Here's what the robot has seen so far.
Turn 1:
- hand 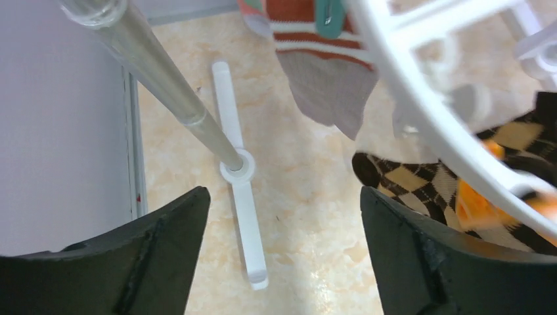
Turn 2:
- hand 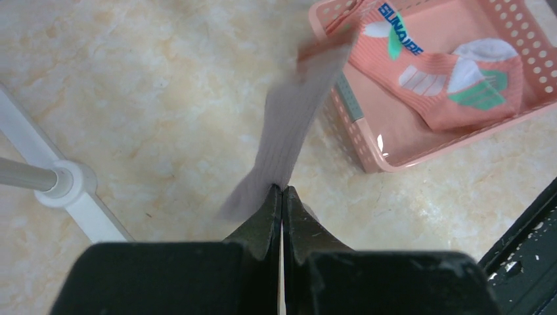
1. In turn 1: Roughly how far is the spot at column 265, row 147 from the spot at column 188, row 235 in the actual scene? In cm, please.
about 36.1 cm
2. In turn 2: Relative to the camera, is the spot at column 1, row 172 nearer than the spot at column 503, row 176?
yep
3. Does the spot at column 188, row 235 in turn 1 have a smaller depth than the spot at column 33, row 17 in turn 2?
yep
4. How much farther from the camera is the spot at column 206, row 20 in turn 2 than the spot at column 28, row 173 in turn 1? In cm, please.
7.9 cm
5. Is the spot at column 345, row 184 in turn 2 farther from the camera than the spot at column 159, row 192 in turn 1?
nope
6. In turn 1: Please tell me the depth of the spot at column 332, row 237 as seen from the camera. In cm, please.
about 44.9 cm
